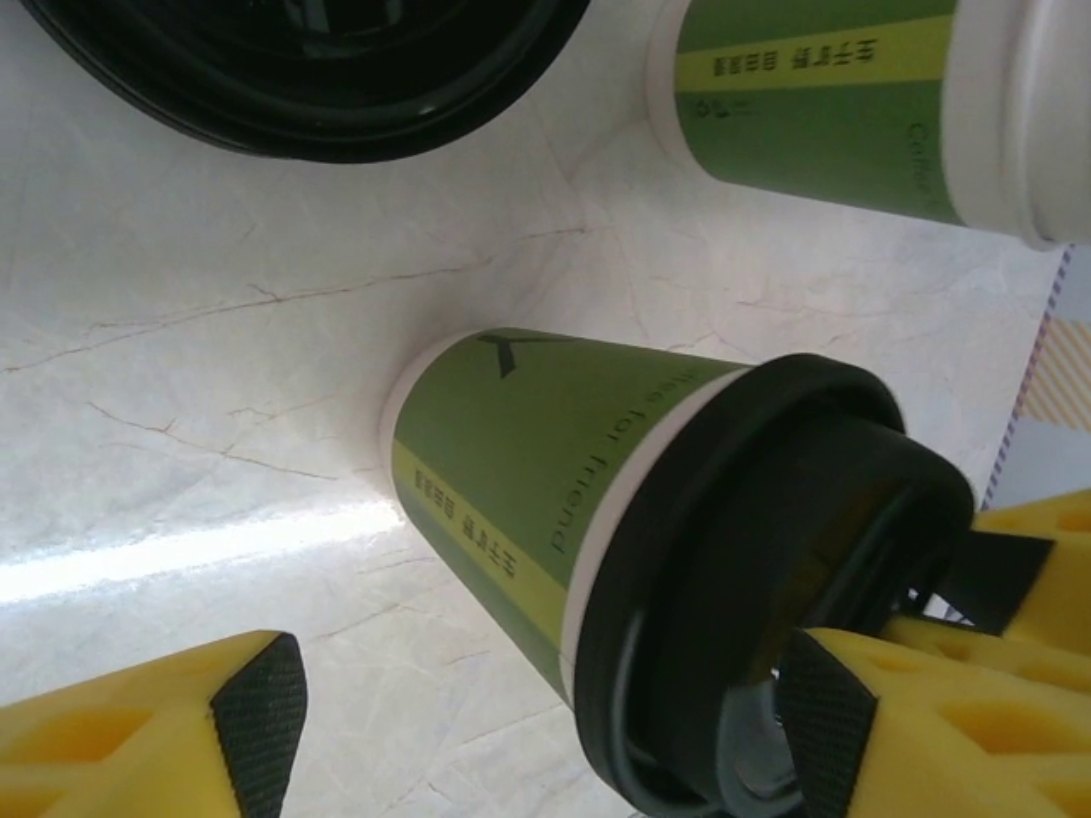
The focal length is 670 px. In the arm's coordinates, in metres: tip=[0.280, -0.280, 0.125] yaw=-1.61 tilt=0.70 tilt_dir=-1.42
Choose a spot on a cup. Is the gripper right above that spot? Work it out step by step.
Cup: pixel (512, 460)
Where the gripper would land: (274, 449)
Offset right in the picture ≈ 0.024 m
Offset up in the picture ≈ 0.012 m
Picture right, in the arm's axes = (cos(yaw), sin(yaw)) = (cos(-1.61), sin(-1.61)) = (-0.039, -0.999)
Picture up, in the arm's axes = (-sin(yaw), cos(yaw)) = (0.999, -0.039)
Move = offset right × picture right + offset up × picture up = 0.024 × (-0.039, -0.999) + 0.012 × (0.999, -0.039) = (0.011, -0.024) m
Target = tip + move = (0.280, -0.280) + (0.011, -0.024) = (0.291, -0.304) m
Length of the move = √(0.011² + (-0.024)²) = 0.026 m
Lined up (within 0.02 m)? 0.026 ≥ 0.02, so no
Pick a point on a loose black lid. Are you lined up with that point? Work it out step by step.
Loose black lid: pixel (307, 69)
Where the gripper would land: (274, 449)
Offset right in the picture ≈ -0.001 m
Offset up in the picture ≈ 0.081 m
Picture right, in the arm's axes = (cos(yaw), sin(yaw)) = (cos(-1.61), sin(-1.61)) = (-0.039, -0.999)
Picture up, in the arm's axes = (-sin(yaw), cos(yaw)) = (0.999, -0.039)
Move = offset right × picture right + offset up × picture up = -0.001 × (-0.039, -0.999) + 0.081 × (0.999, -0.039) = (0.081, -0.002) m
Target = tip + move = (0.280, -0.280) + (0.081, -0.002) = (0.361, -0.282) m
Length of the move = √(0.081² + (-0.002)²) = 0.081 m
Lined up (within 0.02 m)? 0.081 ≥ 0.02, so no
